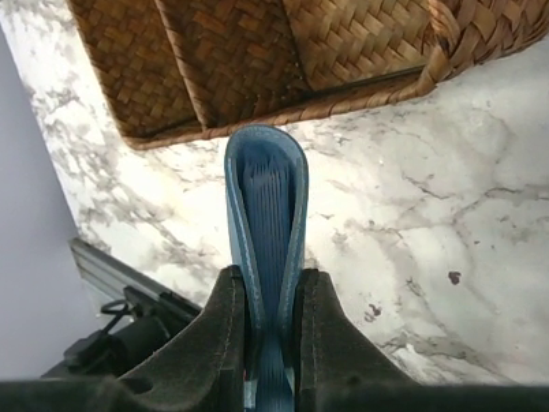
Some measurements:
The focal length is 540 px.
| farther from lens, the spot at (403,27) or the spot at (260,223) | The spot at (403,27). |
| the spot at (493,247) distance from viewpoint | 26.7 centimeters. |
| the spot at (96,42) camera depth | 35.3 centimeters. |
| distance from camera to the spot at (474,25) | 16.6 centimeters. |
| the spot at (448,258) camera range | 29.3 centimeters. |
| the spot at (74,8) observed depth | 34.4 centimeters. |
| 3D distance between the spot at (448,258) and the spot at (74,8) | 27.5 centimeters. |
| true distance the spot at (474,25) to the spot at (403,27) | 9.3 centimeters. |
